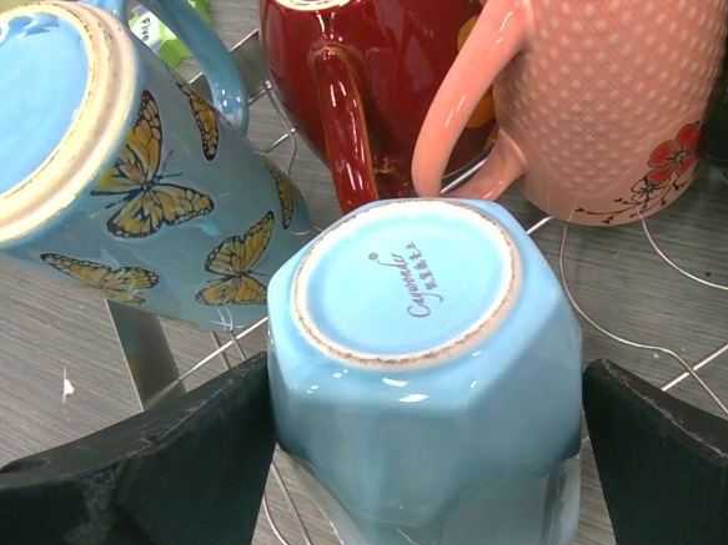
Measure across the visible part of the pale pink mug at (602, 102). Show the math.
Actual size ≈ 8.2 cm
Endpoints: (447, 75), (701, 120)
Size in pixels = √((701 - 447)² + (120 - 75)²) = 258 px
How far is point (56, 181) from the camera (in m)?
0.15
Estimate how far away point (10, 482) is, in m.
0.06
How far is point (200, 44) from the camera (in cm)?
24.1
